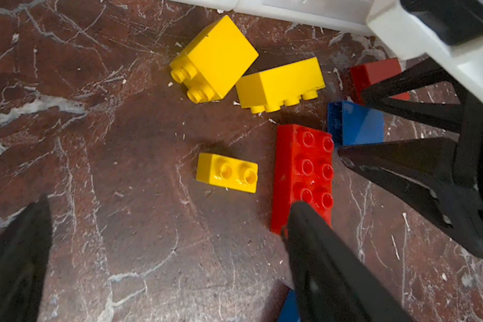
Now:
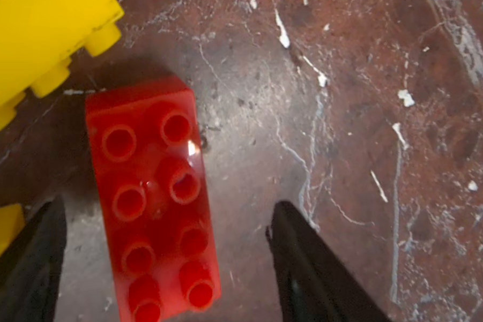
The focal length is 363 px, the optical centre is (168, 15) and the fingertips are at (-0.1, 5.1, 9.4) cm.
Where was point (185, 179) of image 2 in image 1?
[328, 169]
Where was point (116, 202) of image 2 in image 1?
[302, 163]
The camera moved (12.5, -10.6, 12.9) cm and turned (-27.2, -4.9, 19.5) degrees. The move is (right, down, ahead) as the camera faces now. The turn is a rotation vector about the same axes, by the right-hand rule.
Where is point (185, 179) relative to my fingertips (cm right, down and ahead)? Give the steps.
Same point in image 1: (328, 169)
Lens distortion: small
With the camera's turn undone = (328, 169) rotated by (27.2, 4.9, -19.5) degrees = (372, -72)
Shift in y = -72 - 179 = -251 px
Pixels from centre = -72 - 15 = -87 px
Depth = (focal length * move down - pixels from centre * move ahead) / shift = (363 * (-10.6) - (-87) * 12.9) / (-251) = (-3847.8 - (-1122.3)) / (-251) = -2725.5 / (-251) = 10.9 cm
Right of the camera ~ 0.5 cm
Down from the camera ~ 4.6 cm
From the fingertips = (right, down, depth) - fingertips = (0.5, 4.6, 10.9) - (-0.1, 5.1, 9.4) = (0.6, -0.5, 1.5) cm
Would the fingertips close on that exact spot? no
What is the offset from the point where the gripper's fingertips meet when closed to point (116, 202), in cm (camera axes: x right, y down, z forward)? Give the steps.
Same point in image 1: (302, 163)
Lens distortion: small
With the camera's turn undone = (302, 163) rotated by (27.2, 4.9, -19.5) degrees = (344, -69)
Shift in y = -69 - 202 = -271 px
Pixels from centre = -69 - 15 = -84 px
Depth = (focal length * move down - pixels from centre * move ahead) / shift = (363 * (-10.6) - (-84) * 12.9) / (-271) = (-3847.8 - (-1083.6)) / (-271) = -2764.2 / (-271) = 10.2 cm
Right of the camera ~ -1.5 cm
Down from the camera ~ 4.9 cm
From the fingertips = (right, down, depth) - fingertips = (-1.5, 4.9, 10.2) - (-0.1, 5.1, 9.4) = (-1.4, -0.2, 0.8) cm
Would the fingertips close on that exact spot? maybe
